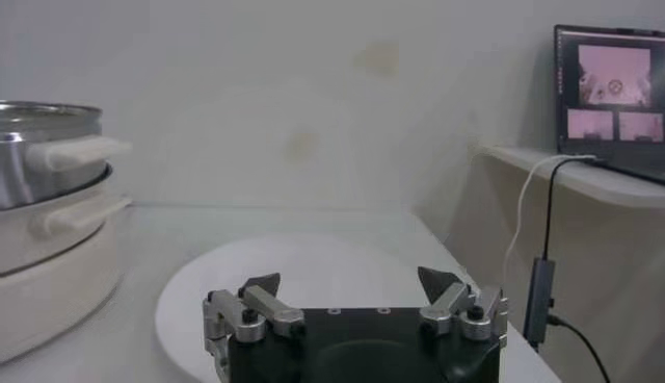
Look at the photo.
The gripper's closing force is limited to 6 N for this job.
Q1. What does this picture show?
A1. A robot gripper faces a white surface holding a round white disc, with stacked pots that have pale handles on the left and an open laptop on a shelf to the right.

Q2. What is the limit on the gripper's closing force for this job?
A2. The closing force is limited to 6 N.

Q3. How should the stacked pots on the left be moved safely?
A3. Hold them by their side handles and keep the stack level so that nothing slides off.

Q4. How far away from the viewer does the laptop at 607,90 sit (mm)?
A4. 701

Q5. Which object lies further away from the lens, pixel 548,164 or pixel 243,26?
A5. pixel 243,26

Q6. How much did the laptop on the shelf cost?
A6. Can't tell from the photo.

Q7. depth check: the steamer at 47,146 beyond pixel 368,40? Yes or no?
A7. No

